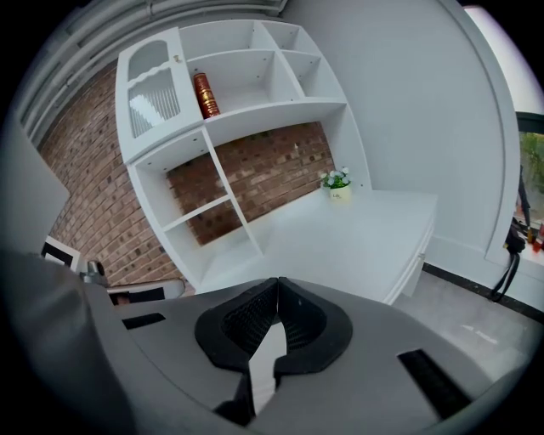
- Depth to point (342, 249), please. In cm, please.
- roughly 34.7 cm
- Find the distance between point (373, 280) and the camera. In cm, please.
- roughly 22.0 cm
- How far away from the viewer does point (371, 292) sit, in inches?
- roughly 7.9 in
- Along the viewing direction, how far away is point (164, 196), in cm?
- roughly 42.5 cm
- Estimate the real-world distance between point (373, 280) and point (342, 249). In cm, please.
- roughly 13.4 cm
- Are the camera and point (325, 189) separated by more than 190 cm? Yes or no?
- no
